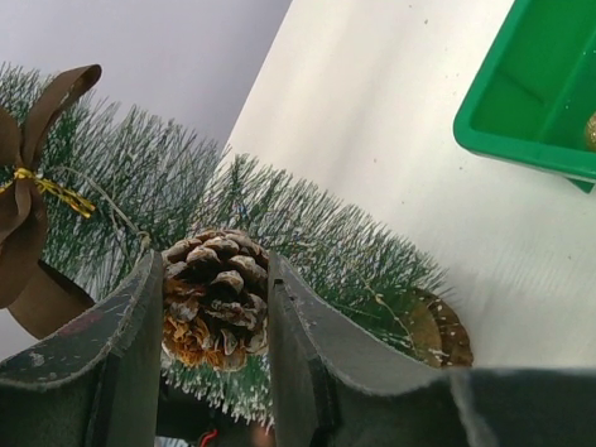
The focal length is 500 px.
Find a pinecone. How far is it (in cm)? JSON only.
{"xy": [216, 270], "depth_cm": 13.9}
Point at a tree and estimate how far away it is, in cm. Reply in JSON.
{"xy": [160, 182], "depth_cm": 23.6}
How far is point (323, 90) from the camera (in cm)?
54.0
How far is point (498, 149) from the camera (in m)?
0.266
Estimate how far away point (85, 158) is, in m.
0.228
